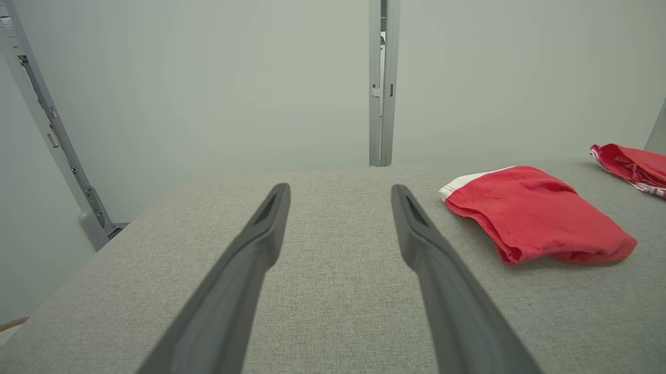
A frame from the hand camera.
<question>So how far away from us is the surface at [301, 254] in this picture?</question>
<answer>The camera is 0.307 metres from the surface at [301, 254].</answer>
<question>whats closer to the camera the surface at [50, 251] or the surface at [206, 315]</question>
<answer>The surface at [206, 315] is nearer the lens.</answer>
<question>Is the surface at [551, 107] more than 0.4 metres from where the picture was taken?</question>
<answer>yes</answer>
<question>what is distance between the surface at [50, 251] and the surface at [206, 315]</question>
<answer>approx 0.883 metres</answer>
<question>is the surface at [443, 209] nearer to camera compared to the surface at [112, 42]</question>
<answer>yes</answer>
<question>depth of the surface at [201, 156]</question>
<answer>Maybe 0.848 metres.</answer>
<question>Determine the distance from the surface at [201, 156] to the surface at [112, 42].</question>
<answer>I'd say 0.396 metres.</answer>
